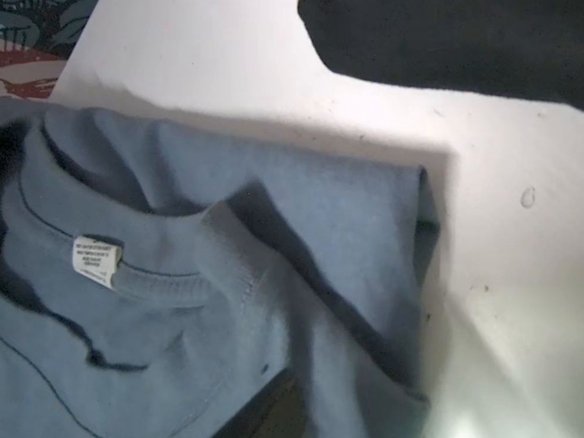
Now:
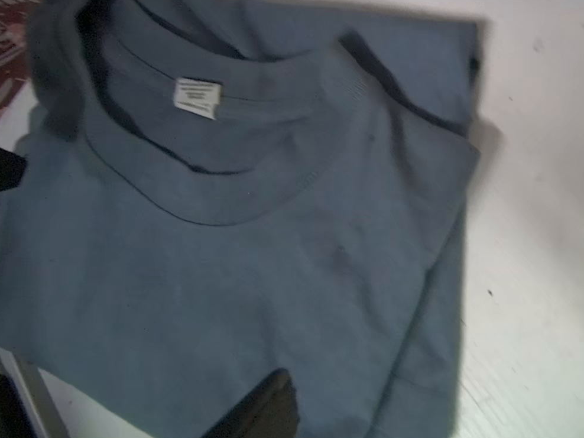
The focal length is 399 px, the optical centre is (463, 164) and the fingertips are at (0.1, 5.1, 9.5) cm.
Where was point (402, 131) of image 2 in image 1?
[309, 354]
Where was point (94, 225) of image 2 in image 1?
[1, 415]
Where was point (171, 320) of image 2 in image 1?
out of view
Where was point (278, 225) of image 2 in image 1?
out of view
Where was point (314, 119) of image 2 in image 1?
[207, 314]
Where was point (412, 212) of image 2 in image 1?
out of view
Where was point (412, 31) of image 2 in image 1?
[331, 179]
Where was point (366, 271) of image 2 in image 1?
out of view
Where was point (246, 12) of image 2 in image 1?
[160, 141]
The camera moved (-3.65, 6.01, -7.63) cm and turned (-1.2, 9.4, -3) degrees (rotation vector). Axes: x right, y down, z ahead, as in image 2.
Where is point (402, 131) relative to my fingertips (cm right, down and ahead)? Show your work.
In image 1: (309, 354)
Lens distortion: small
With the camera's turn undone = (309, 354) rotated by (1.2, -9.4, 3) degrees = (219, 349)
Parallax in y = 349 - 131 = 218 px
Pixels from centre = 349 - 164 = 185 px
Depth = (focal length × move down - pixels from centre × move ahead) / parallax = (399 × 6.01 - 185 × (-7.63)) / 218 = (2397.99 - (-1411.55)) / 218 = 3809.54 / 218 = 17.5 cm
Right of the camera = (x - centre x) × depth / focal length = (402 - 463) × 17.5 / 399 = -2.7 cm
Down from the camera = (y - centre y) × depth / focal length = (131 - 164) × 17.5 / 399 = -1.4 cm
Offset = (right, down, depth) - fingertips = (-2.7, -1.4, 17.5) - (0.1, 5.1, 9.5) = (-2.8, -6.5, 8.0) cm
Would closing now pinch that exact spot? no
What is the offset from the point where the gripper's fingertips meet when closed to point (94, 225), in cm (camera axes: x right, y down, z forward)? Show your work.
In image 1: (1, 415)
Lens distortion: small
With the camera's turn undone = (1, 415) rotated by (1.2, -9.4, 3) degrees = (-198, 433)
Parallax in x = -198 - 94 = -292 px
Pixels from centre = -198 - 463 = -661 px
Depth = (focal length × move right - pixels from centre × move ahead) / parallax = (399 × (-3.65) - (-661) × (-7.63)) / (-292) = (-1456.35 - 5043.43) / (-292) = -6499.78 / (-292) = 22.3 cm
Right of the camera ≈ -20.8 cm
Down from the camera ≈ 3.2 cm
Offset = (right, down, depth) - fingertips = (-20.8, 3.2, 22.3) - (0.1, 5.1, 9.5) = (-20.9, -1.9, 12.8) cm
Would closing now pinch that exact spot? no
